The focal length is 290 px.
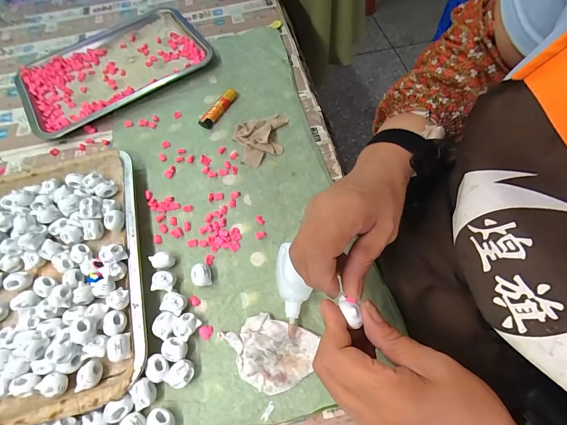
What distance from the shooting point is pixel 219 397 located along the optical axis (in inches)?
11.42

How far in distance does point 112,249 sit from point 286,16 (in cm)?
49.6

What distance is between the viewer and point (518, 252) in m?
0.211

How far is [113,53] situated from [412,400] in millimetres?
666

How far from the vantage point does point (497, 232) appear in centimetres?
22.2

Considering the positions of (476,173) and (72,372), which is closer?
(476,173)

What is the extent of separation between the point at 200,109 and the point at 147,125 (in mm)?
85

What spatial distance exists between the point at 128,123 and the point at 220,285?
1.002 feet

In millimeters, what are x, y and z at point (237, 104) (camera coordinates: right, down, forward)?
(-74, -173, 467)

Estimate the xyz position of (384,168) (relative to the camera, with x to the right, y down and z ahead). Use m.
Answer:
(0.094, -0.041, 0.272)

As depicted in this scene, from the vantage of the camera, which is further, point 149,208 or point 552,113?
point 149,208

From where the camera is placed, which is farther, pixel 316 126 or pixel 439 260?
pixel 316 126

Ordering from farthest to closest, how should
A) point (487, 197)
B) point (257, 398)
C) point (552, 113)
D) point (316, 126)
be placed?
point (316, 126) > point (257, 398) > point (487, 197) > point (552, 113)

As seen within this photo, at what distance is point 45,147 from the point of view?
1.482 ft

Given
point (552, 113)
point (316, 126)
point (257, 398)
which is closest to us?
point (552, 113)

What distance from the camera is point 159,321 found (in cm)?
31.0

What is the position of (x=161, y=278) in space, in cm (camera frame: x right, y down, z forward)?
(-13.8, 7.5, 33.0)

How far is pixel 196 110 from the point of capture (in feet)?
1.535

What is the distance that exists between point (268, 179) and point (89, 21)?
0.543m

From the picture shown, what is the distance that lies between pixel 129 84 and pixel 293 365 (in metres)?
0.510

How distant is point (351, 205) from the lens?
0.224 m

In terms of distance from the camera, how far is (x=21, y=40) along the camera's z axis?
1.919ft

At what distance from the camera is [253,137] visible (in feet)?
1.372
